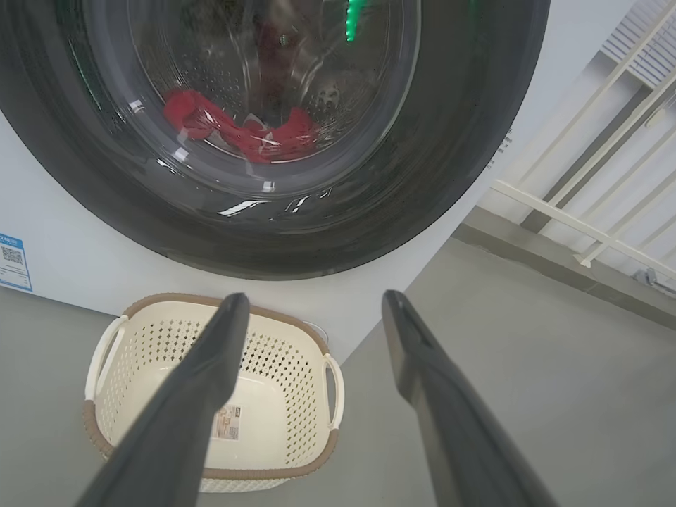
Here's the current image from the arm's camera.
What depth does the camera see the surface at (508, 186) at, in meters? Number only.

1.360

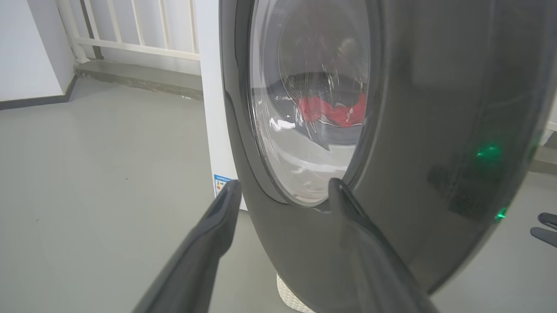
What depth does the camera see the surface at (85, 223) at, in meters? Number only.

0.618

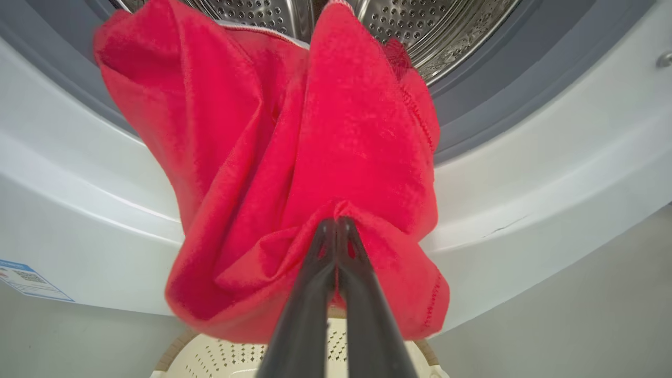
What depth does the camera see the perforated steel drum seen at (420, 26) at, in meters? Number only.

0.404

